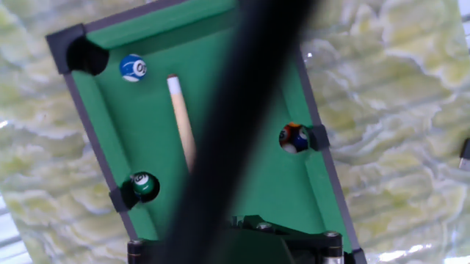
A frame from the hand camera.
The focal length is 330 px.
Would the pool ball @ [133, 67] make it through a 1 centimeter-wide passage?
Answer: no
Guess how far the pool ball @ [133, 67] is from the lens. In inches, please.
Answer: 12.6 inches
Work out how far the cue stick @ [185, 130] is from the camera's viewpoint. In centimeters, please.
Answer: 34.0 centimeters
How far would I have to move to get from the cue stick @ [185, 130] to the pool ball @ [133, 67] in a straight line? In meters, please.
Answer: 0.080 meters
